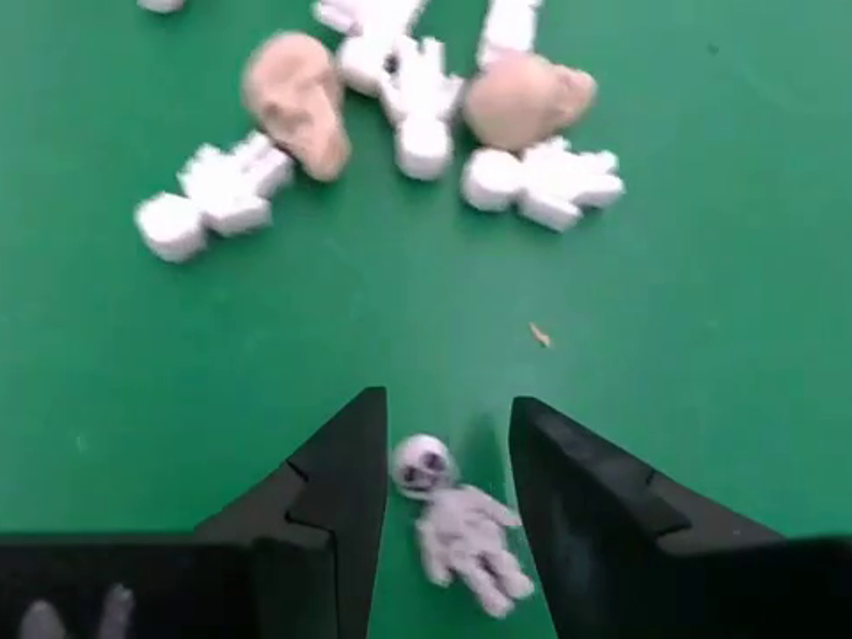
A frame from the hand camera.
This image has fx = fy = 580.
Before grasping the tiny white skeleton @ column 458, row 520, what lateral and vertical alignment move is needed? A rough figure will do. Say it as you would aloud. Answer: Right by zero centimetres; down by two centimetres
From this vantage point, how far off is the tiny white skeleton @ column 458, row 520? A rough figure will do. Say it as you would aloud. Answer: Eleven centimetres
